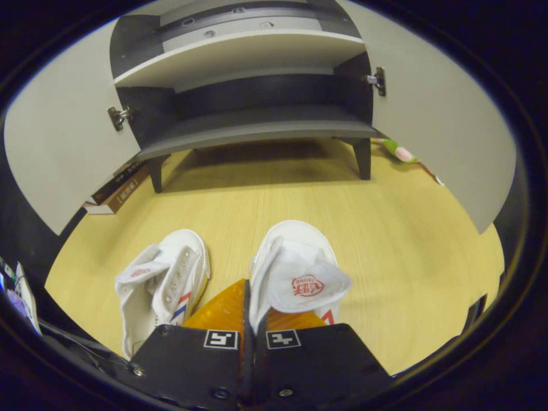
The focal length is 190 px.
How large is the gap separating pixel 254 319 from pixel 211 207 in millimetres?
285

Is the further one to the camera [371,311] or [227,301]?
[371,311]

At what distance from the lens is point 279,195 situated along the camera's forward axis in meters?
0.345

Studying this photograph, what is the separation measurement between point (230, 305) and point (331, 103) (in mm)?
567

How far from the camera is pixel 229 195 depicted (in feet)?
1.190

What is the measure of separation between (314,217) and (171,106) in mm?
501

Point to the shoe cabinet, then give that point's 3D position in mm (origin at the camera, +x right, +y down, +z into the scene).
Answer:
[254,128], at (-28, -145, 279)

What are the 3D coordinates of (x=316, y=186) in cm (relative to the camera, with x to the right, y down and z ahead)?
(8.5, -4.3, 35.5)

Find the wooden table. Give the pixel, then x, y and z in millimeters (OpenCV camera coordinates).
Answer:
[397,240], at (196, 59, 234)

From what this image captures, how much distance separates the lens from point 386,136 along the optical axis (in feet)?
0.796

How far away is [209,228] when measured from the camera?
0.299 meters

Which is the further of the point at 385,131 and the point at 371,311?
the point at 385,131

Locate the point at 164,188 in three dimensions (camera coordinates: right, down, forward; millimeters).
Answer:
(-288, -55, 422)

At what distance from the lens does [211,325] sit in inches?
3.05

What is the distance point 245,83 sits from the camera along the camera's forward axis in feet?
1.295

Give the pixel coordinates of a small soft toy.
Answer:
(401, 153)

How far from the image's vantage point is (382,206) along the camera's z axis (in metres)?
0.292

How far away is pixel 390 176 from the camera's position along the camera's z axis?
362 mm

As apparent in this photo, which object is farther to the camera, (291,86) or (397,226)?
(291,86)
